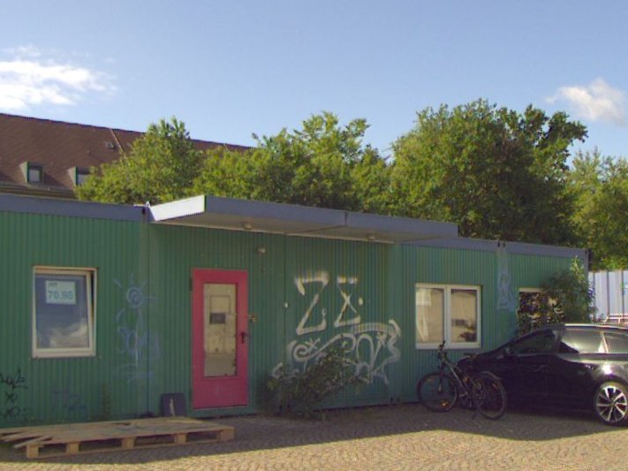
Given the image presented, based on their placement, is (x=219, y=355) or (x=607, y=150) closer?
(x=219, y=355)

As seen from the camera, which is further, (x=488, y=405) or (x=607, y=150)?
(x=607, y=150)

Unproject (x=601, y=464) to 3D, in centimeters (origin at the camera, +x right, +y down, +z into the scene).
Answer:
(294, 225, 882)

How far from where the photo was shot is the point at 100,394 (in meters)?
11.8

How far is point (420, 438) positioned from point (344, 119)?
63.5 m

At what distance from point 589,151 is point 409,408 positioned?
49.6 metres

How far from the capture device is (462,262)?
55.3ft

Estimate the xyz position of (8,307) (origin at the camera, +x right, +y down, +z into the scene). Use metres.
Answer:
(-3.96, 0.91, 11.17)

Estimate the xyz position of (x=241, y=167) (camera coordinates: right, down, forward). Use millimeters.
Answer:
(-3096, -2767, 37372)

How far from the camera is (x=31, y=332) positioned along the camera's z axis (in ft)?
37.7

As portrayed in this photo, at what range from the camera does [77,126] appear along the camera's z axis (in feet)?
259

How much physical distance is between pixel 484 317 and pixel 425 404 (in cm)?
391

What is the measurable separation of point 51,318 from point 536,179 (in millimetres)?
41139

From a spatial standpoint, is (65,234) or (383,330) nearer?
(65,234)

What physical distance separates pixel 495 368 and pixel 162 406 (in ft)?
16.3

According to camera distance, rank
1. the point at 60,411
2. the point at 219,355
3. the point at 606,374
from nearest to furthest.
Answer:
the point at 60,411 → the point at 606,374 → the point at 219,355

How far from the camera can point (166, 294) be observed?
1264 cm

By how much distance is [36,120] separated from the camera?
3023 inches

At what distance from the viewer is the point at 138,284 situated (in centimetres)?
1235

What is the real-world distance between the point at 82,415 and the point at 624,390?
7.54 m

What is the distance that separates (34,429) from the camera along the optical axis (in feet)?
33.5

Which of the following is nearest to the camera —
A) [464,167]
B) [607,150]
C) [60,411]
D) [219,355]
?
[60,411]

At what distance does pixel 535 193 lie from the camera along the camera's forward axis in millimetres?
46889
